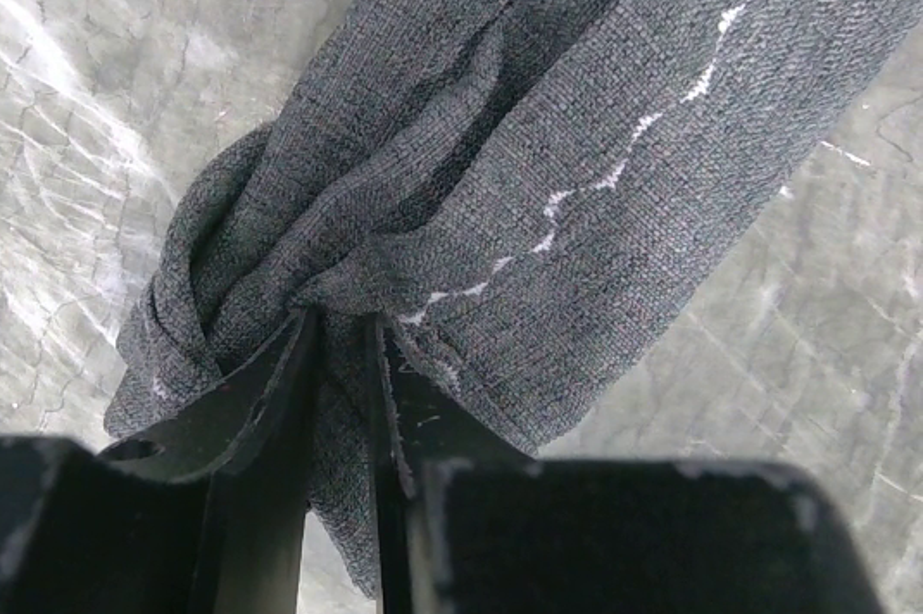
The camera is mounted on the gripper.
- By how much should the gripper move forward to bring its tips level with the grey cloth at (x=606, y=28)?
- Roughly 2.5 cm.
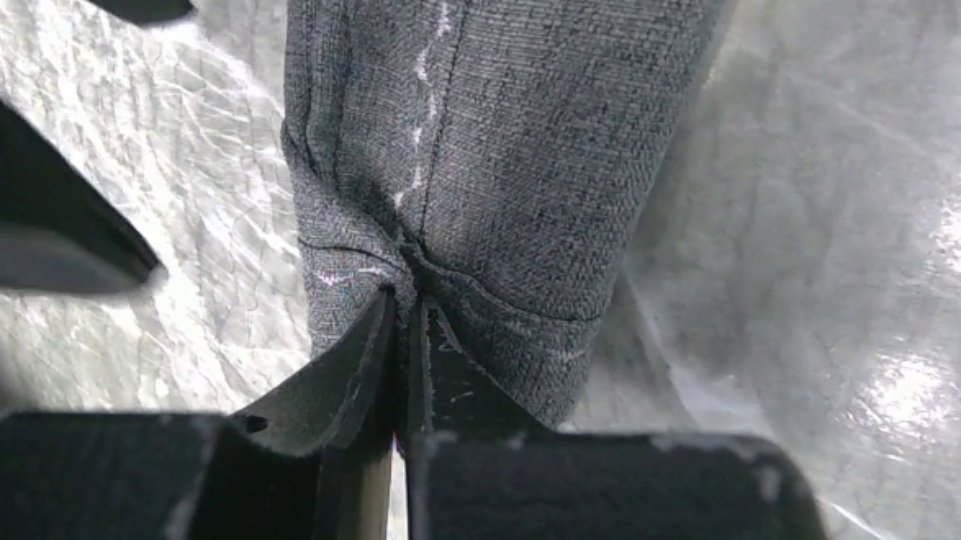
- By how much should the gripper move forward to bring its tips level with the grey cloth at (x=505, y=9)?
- Roughly 3.3 cm.
